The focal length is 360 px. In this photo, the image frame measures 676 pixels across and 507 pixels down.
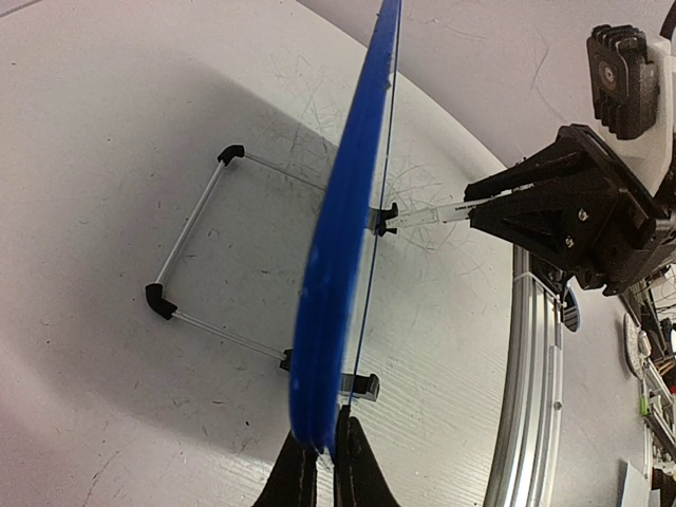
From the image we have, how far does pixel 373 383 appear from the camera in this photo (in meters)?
0.230

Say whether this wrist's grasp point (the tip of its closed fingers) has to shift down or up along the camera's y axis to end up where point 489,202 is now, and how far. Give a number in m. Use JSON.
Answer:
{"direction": "up", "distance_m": 0.076}

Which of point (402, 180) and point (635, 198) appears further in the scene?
point (402, 180)

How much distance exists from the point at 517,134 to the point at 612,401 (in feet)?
1.707

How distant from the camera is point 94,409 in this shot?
0.164m

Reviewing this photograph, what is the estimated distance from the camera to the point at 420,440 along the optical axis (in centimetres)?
26.0

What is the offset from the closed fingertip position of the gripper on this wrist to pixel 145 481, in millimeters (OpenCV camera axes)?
(-107, 84, 65)

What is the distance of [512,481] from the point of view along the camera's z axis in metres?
0.272

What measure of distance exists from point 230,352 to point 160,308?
0.179 feet

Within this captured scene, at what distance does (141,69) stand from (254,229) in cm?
21.1

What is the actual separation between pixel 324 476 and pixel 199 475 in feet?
0.281

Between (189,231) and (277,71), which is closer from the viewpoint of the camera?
(189,231)

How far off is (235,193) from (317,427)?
250mm

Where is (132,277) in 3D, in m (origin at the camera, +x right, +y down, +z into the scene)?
(-0.130, 0.020, 0.214)

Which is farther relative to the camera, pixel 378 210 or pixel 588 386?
pixel 588 386

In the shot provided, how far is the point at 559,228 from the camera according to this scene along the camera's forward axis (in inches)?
7.19

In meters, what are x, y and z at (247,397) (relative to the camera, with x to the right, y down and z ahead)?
(-0.053, 0.098, 0.216)

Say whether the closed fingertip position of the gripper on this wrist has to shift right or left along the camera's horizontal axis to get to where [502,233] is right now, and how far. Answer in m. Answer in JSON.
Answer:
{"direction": "right", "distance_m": 0.098}

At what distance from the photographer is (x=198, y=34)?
36.6 cm

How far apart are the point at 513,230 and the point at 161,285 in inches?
8.64

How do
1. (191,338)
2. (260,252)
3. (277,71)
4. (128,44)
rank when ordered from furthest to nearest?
1. (277,71)
2. (128,44)
3. (260,252)
4. (191,338)

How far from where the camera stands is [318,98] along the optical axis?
16.14 inches

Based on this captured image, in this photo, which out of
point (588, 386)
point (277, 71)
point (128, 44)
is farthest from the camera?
point (588, 386)

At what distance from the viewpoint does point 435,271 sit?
0.364 meters

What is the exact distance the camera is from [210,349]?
0.219m

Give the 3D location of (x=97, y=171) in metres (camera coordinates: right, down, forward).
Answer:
(-0.177, -0.058, 0.232)

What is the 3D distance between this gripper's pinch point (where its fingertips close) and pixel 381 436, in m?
0.183
